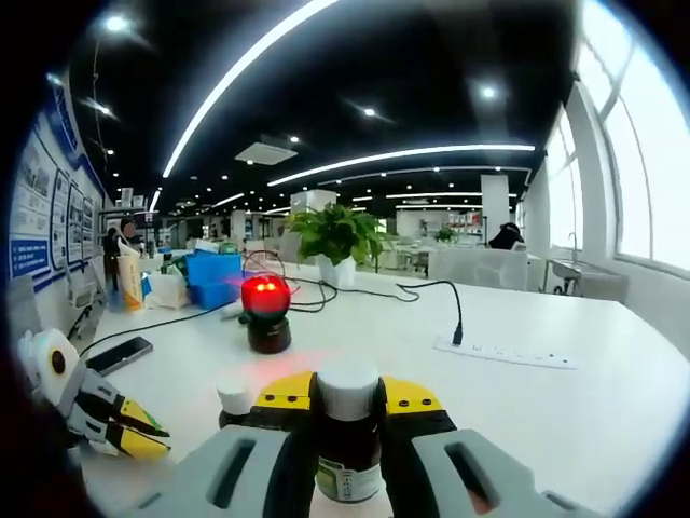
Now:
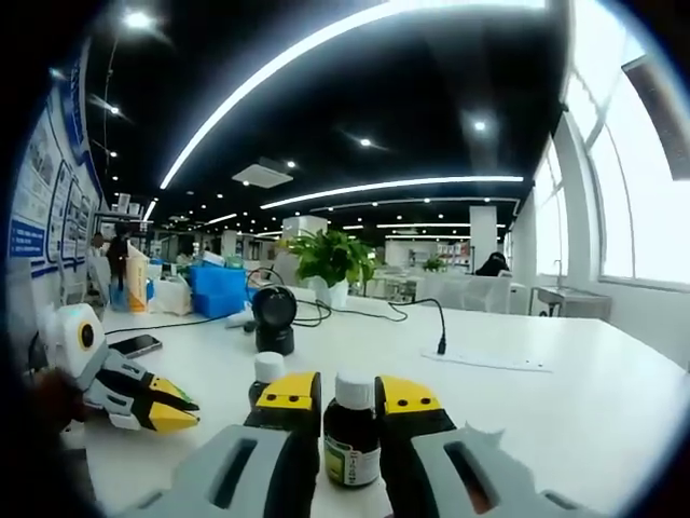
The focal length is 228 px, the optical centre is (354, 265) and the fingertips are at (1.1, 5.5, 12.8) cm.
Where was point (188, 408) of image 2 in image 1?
[158, 434]
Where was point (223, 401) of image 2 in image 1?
[207, 413]
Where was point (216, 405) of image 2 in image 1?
[199, 417]
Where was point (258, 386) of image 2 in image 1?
[225, 414]
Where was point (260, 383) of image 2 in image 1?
[226, 414]
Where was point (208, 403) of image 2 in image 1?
[192, 413]
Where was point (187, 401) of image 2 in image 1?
[155, 428]
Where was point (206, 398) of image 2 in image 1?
[190, 409]
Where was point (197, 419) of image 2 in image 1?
[168, 447]
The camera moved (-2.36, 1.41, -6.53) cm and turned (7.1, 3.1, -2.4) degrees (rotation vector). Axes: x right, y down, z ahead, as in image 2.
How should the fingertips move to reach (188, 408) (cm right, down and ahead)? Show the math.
In image 1: (158, 434)
Lens distortion: too large to triangulate
Estimated depth ≈ 14.1 cm
Right of the camera ≈ -16.0 cm
Down from the camera ≈ 13.8 cm
From the fingertips = (right, down, depth) - fingertips = (-16.0, 13.8, 14.1) - (1.1, 5.5, 12.8) = (-17.1, 8.3, 1.3) cm
Would closing now pinch that exact spot? no
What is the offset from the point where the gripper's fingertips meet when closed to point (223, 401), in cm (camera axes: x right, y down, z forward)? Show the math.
In image 1: (207, 413)
Lens distortion: too large to triangulate
Estimated depth ≈ 22.2 cm
Right of the camera ≈ -17.2 cm
Down from the camera ≈ 18.0 cm
From the fingertips = (right, down, depth) - fingertips = (-17.2, 18.0, 22.2) - (1.1, 5.5, 12.8) = (-18.3, 12.5, 9.4) cm
Would closing now pinch that exact spot? no
